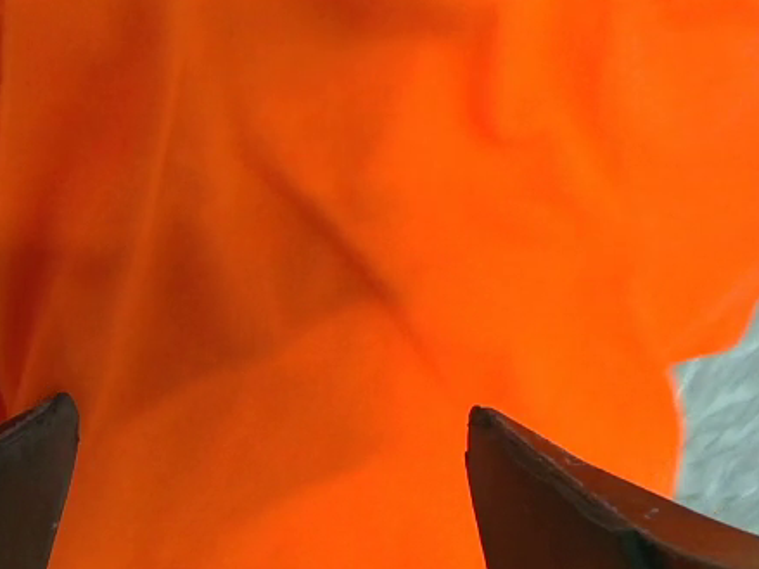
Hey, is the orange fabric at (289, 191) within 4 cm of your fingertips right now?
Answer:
No.
